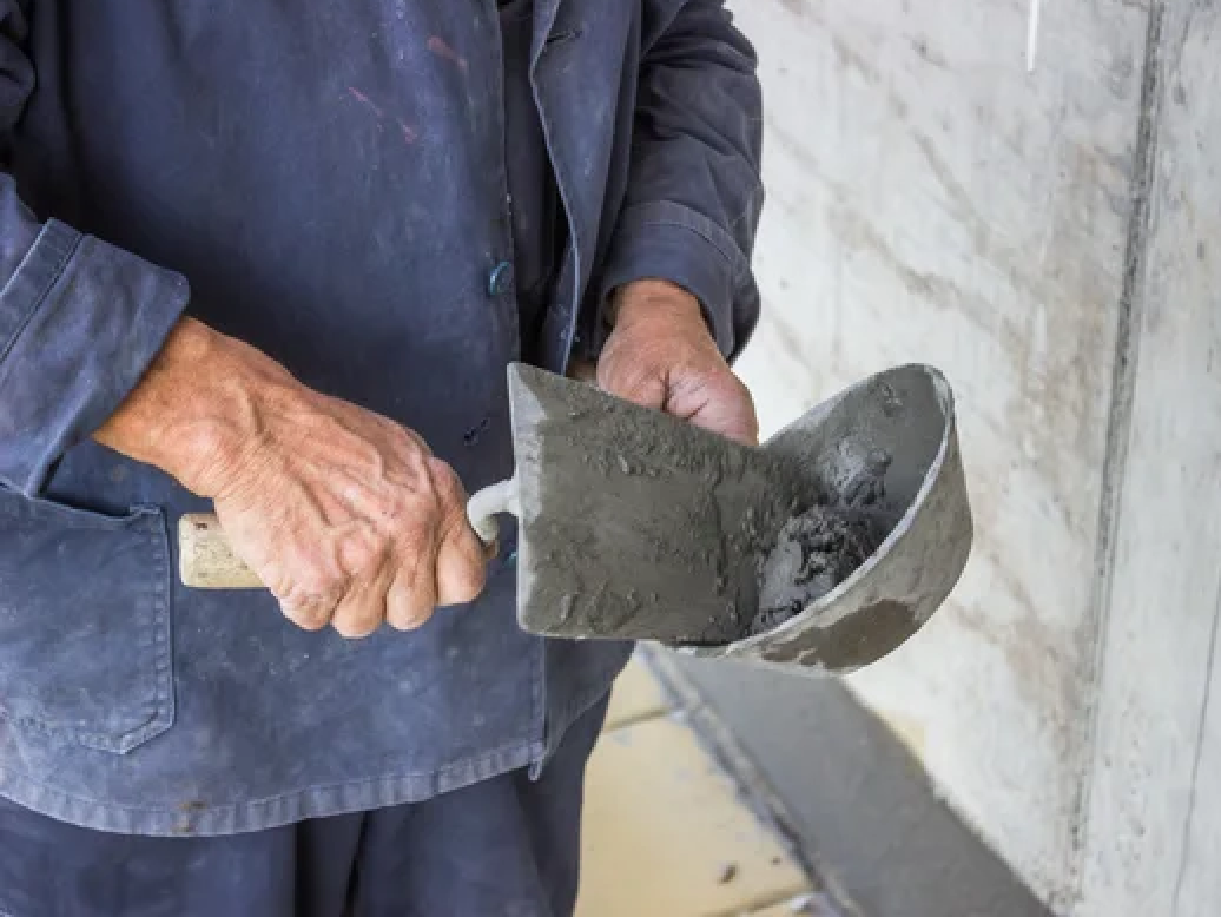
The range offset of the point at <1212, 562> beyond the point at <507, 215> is 22.9 cm.
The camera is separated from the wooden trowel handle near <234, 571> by 111.7 cm.
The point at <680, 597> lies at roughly 112.8 cm from the camera.
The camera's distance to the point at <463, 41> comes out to 117.9 cm.
